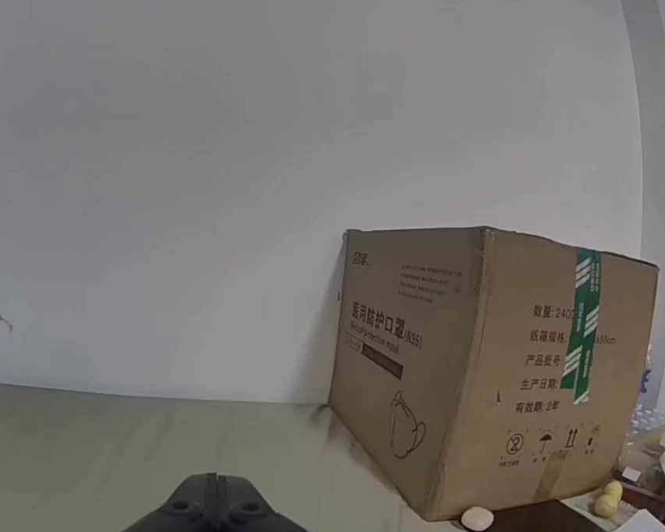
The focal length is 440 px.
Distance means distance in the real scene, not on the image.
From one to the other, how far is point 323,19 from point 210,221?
0.70 meters

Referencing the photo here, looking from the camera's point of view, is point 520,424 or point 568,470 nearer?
point 520,424

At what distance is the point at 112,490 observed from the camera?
1.962 ft

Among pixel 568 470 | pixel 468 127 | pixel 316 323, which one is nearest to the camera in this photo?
pixel 568 470

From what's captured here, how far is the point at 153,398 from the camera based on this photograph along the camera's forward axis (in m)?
1.06

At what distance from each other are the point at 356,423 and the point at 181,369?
0.49m

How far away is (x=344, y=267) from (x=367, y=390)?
0.38 meters

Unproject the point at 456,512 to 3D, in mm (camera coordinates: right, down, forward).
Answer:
(244, 425, 707)

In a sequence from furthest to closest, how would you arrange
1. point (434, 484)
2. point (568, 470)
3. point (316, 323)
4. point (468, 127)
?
1. point (468, 127)
2. point (316, 323)
3. point (568, 470)
4. point (434, 484)

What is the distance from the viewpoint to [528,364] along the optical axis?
72.4 cm

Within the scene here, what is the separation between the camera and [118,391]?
107.6 cm

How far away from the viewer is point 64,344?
3.324 ft

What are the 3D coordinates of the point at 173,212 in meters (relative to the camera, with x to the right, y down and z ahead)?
(-0.411, -0.144, 1.100)

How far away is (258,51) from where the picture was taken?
115.1 centimetres

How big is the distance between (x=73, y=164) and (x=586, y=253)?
3.906 ft

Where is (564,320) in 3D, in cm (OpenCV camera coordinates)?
(42.5, 8.9, 74.7)

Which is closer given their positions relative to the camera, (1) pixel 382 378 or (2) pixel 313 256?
(1) pixel 382 378

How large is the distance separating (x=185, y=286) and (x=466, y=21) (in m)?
1.27

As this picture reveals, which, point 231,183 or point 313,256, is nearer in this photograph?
point 231,183

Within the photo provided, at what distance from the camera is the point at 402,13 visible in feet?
4.24

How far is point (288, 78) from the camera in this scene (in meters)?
1.18

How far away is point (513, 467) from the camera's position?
73.9 cm

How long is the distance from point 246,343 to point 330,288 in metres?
0.28
